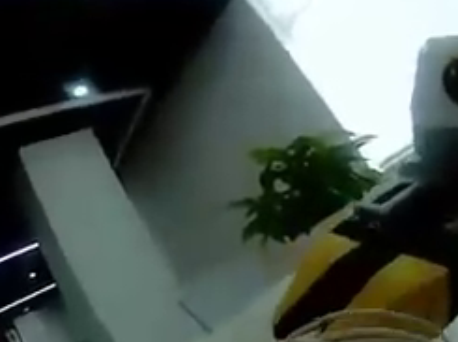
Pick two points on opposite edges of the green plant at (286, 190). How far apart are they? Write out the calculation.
True span ≈ 34.9 cm
Edges: (232, 206), (369, 166)
Apparent span = sqrt((369 - 232)^2 + (206 - 166)^2) = 143 px
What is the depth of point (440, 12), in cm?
173.5
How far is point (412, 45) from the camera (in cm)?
190.8
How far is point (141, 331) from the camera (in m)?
2.674
